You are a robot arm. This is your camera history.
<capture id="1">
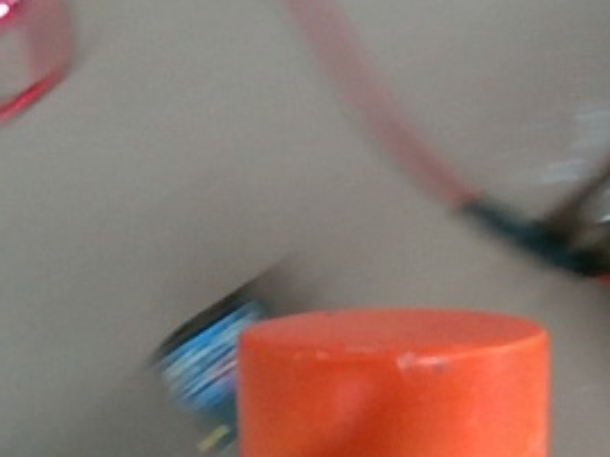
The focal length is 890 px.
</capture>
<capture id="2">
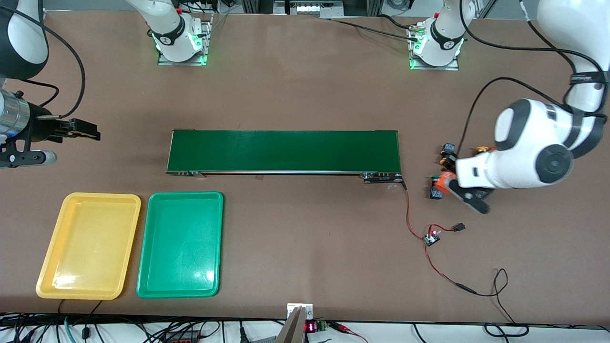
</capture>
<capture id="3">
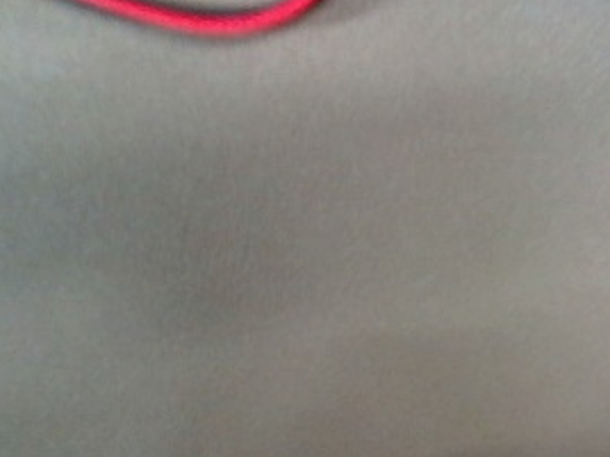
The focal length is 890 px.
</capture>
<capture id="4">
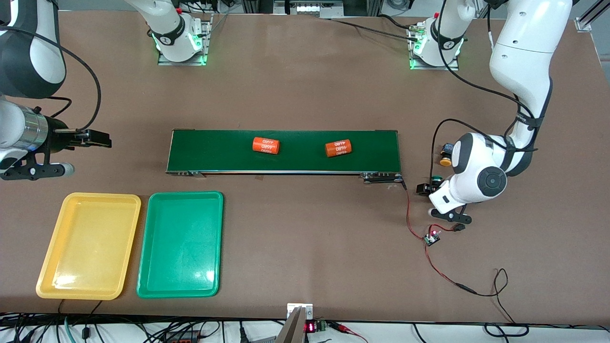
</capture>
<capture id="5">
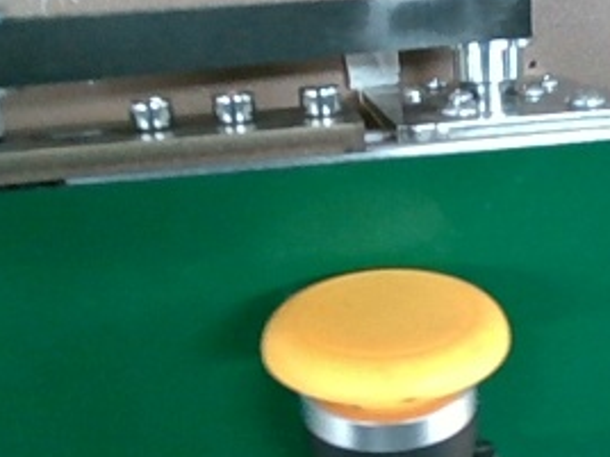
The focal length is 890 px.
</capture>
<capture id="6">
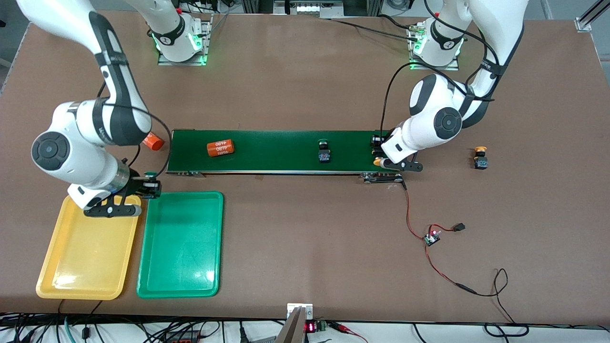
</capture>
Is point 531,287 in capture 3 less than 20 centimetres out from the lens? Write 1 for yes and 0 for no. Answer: 1
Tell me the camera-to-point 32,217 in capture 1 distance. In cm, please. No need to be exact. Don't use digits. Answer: thirty-two centimetres
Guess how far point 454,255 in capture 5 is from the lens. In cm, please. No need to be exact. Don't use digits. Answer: sixteen centimetres
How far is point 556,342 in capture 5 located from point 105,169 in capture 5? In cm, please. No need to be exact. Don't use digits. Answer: nine centimetres
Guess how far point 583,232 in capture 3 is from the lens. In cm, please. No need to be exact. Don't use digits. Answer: thirteen centimetres
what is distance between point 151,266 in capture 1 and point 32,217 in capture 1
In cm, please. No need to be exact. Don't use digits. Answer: four centimetres
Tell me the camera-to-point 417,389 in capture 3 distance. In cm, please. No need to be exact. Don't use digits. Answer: fourteen centimetres
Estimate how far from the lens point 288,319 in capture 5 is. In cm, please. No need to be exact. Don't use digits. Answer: fifteen centimetres
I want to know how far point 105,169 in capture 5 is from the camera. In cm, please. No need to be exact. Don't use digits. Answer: fifteen centimetres
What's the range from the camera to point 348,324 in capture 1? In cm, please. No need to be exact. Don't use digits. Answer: thirteen centimetres
